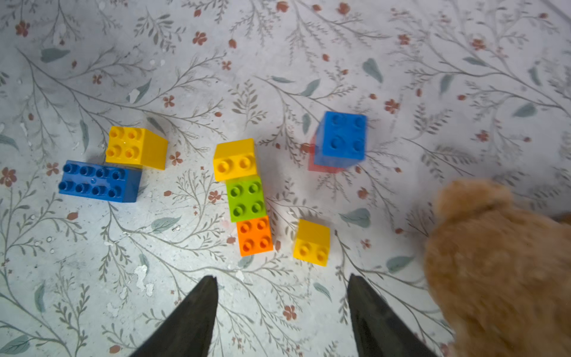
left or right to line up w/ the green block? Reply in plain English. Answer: Left for the green block.
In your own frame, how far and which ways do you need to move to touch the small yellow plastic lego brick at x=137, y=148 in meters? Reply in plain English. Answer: 0.135m to the left, 0.027m up and 0.111m forward to reach the small yellow plastic lego brick at x=137, y=148.
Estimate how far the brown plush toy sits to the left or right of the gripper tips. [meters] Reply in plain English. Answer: About 0.145m to the right.
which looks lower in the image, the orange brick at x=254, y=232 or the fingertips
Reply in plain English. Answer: The fingertips are lower in the image.
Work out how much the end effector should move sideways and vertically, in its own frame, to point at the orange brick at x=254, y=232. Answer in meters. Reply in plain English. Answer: Aligning the claw with the orange brick at x=254, y=232 in the gripper frame takes 0.029m to the left and 0.045m down.
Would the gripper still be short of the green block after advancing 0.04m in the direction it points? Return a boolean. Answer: true
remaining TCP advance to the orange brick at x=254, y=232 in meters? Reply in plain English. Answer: Around 0.087m forward.
